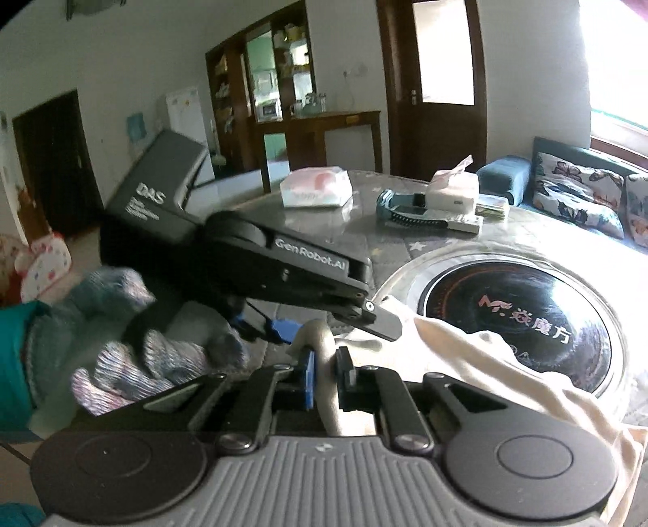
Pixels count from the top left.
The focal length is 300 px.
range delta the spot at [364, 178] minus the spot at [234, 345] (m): 0.6
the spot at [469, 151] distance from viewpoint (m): 2.0
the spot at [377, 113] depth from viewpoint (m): 2.3
